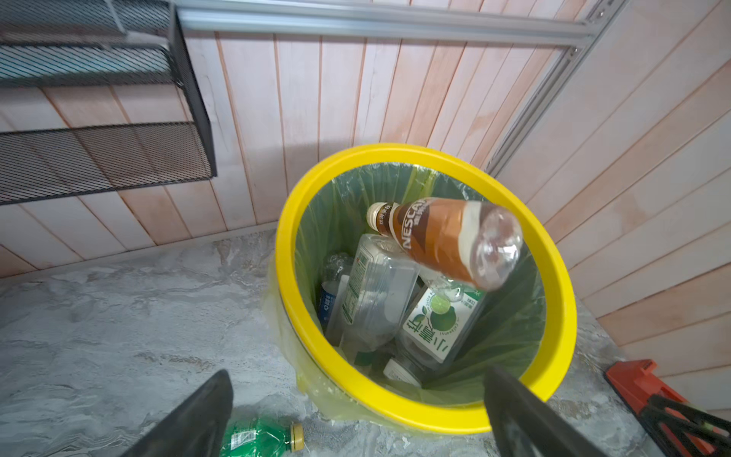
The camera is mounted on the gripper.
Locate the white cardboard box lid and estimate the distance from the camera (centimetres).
There isn't a white cardboard box lid in this view.
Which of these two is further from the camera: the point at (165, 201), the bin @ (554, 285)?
I think the point at (165, 201).
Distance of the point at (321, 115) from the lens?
Around 47.5 cm.
